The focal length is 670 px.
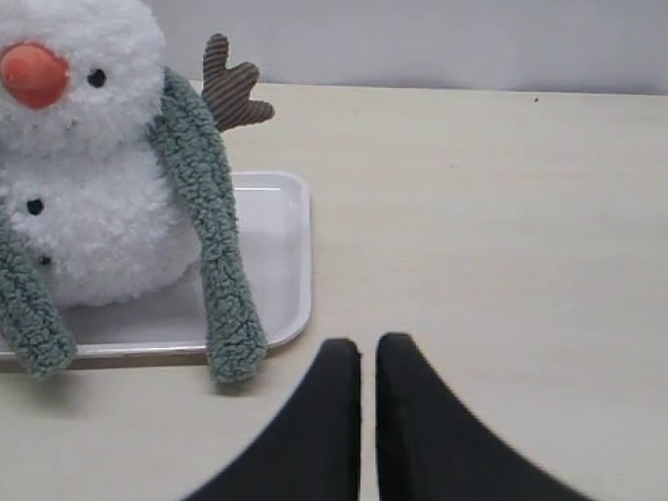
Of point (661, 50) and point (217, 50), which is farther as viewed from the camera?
point (661, 50)

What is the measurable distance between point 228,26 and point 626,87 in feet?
1.35

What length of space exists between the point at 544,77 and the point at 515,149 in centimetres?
14.2

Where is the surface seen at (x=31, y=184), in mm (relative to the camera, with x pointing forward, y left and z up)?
(338, 152, 33)

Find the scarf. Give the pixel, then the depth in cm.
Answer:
[214,257], 35.3 cm

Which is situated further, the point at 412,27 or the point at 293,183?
the point at 412,27

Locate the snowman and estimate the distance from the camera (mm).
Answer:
[60, 134], 327 mm

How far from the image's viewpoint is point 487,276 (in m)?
0.44

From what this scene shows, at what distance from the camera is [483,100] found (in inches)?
26.40

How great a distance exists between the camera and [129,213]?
0.35 metres

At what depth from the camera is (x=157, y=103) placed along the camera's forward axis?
0.35 m

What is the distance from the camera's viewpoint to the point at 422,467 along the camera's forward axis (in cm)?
7.4

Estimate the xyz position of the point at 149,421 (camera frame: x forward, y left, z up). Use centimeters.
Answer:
(34.3, 9.3, -8.6)

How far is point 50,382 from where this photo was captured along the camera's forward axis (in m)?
0.36

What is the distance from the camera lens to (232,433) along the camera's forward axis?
1.107 feet

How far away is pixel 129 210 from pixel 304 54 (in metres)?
0.38

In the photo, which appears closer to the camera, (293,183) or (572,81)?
(293,183)

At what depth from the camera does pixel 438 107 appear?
2.152ft
